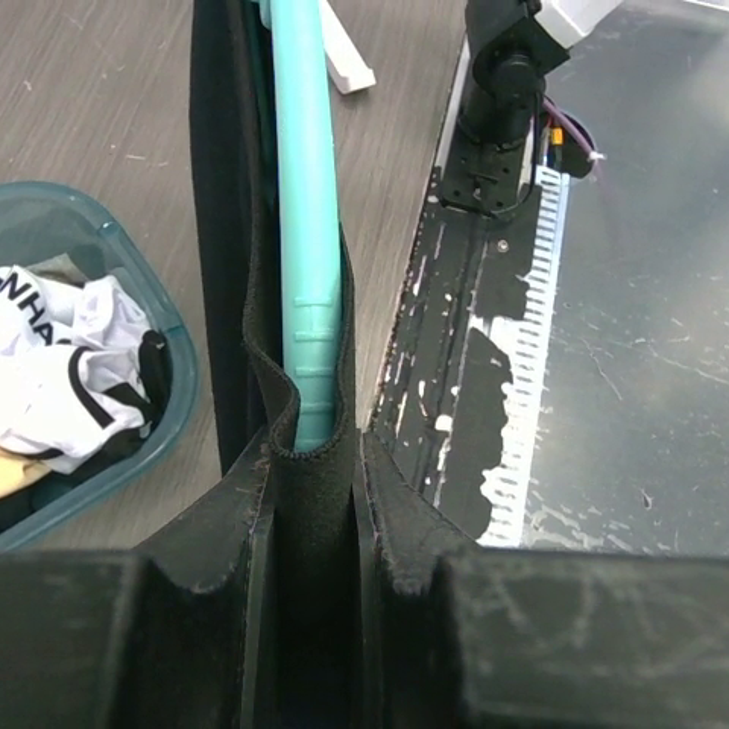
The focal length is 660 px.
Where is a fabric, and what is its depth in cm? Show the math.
Pixel: (46, 356)
Edges: (45, 278), (66, 473)
Span in pixels = √((66 − 45)² + (473 − 278)²) = 196 px
Real span ≈ 13.6 cm
Distance from the camera = focal length × real span ÷ span in pixels = 660 × 13.6 ÷ 196 = 45.8 cm
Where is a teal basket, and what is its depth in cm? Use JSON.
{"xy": [29, 220], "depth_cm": 50.1}
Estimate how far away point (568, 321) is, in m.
0.57
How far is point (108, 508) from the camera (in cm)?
48.5
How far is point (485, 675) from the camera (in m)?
0.03
